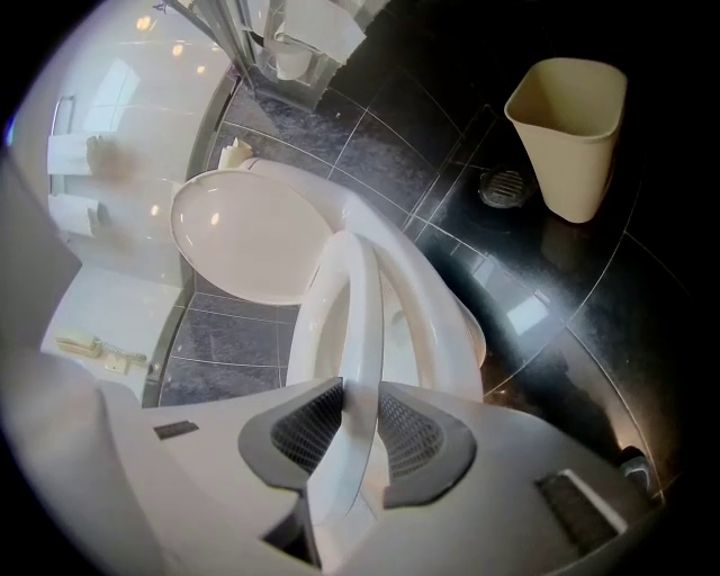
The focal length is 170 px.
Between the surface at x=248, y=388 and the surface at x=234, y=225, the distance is 515 mm.
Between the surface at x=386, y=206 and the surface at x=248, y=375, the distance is 848 mm.
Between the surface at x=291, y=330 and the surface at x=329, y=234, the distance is 560 mm.
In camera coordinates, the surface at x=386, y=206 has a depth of 662 mm.
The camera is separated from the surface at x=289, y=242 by 391 mm.
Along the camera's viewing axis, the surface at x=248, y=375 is 511 mm out.
